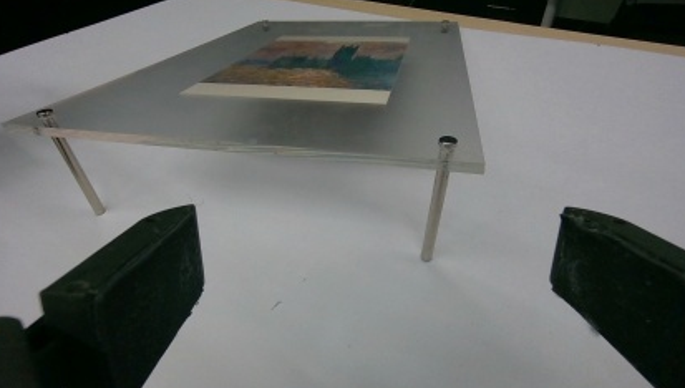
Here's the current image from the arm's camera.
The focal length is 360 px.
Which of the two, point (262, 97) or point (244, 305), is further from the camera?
point (262, 97)
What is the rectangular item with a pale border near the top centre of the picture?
It is a printed picture resembling a painting, showing a dark, towered silhouette.
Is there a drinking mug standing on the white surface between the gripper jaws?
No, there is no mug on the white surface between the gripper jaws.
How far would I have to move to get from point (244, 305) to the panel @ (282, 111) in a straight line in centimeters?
10.3
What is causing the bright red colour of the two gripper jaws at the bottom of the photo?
The two gripper jaws are not bright red; they are a dark, blackish green.
